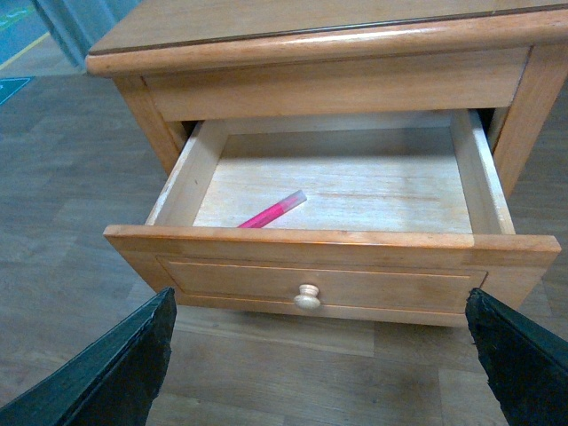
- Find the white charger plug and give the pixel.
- I don't see the white charger plug anywhere in the frame.
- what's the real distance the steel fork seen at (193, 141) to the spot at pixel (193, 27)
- No steel fork in view, so I can't say.
- If I'm looking through this camera, how far away is the spot at pixel (169, 128)?
- 0.434 m
- What distance is the pink marker from the camera at?
- 0.435 m
